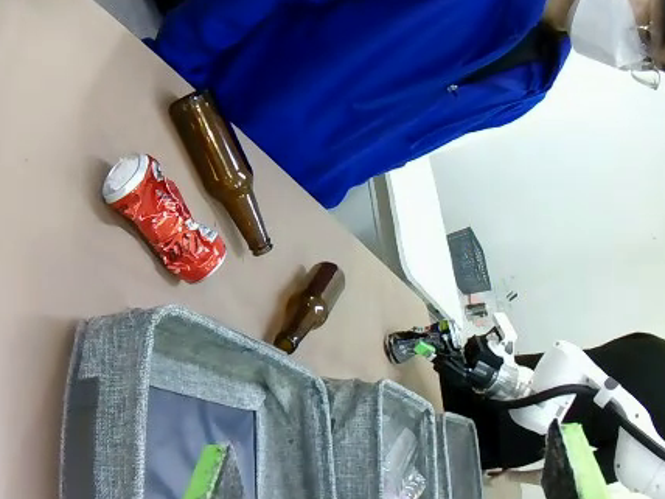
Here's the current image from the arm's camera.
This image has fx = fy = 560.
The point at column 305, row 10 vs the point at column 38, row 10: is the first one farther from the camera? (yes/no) yes
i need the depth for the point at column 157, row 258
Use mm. 494
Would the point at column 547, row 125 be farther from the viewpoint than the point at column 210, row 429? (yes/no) yes
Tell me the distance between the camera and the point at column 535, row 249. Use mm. 3661
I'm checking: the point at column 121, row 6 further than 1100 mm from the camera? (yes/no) yes
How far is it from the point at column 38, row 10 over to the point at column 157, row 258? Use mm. 257
